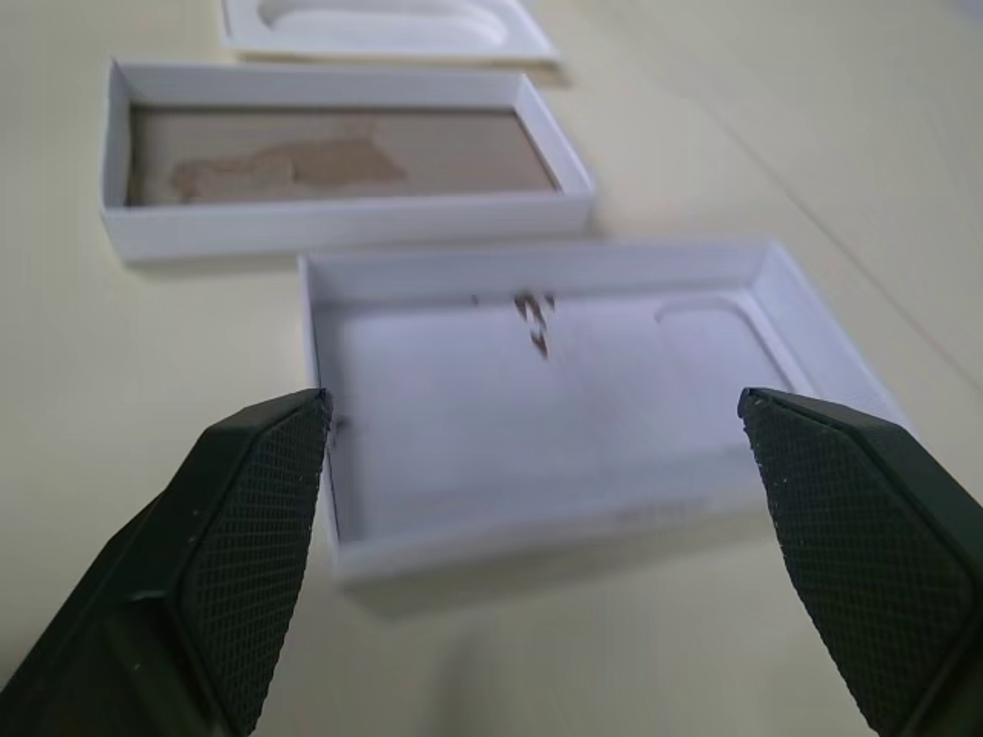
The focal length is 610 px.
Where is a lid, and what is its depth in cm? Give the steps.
Location: (415, 26)
Edge pixels: (223, 31), (541, 31)
Size in the image = 541 − 223 = 318 px
Physical size ≈ 16.9 cm
Distance = focal length × physical size / size in the image = 610 × 16.9 / 318 = 32.4 cm
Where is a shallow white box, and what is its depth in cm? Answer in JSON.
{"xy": [479, 444], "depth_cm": 17.5}
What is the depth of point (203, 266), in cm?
20.6
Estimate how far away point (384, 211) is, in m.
0.214
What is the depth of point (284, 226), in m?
0.208
